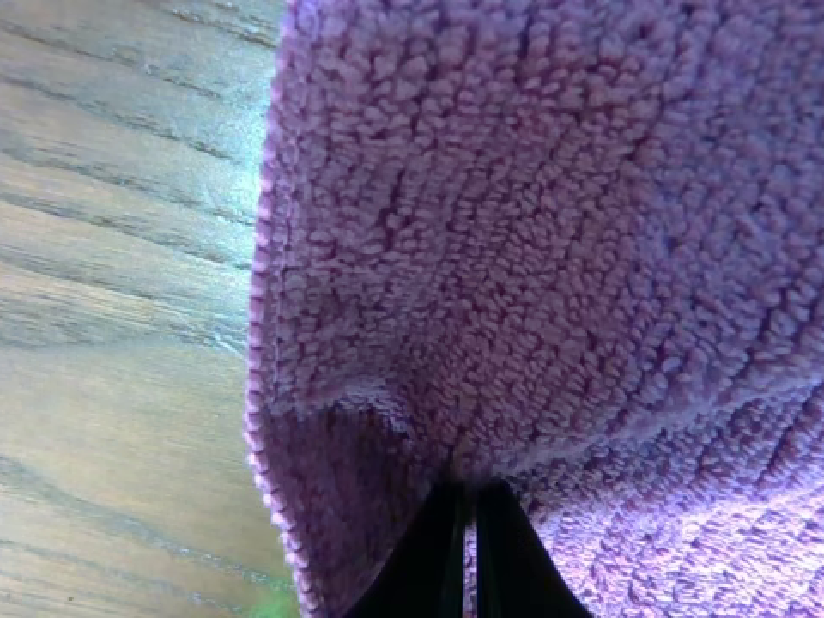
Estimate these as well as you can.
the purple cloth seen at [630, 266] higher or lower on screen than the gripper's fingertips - higher
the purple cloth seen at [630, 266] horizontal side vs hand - right
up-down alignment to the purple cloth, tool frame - 1.9 inches up
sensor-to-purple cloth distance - 2.6 inches
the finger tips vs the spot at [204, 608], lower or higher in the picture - higher
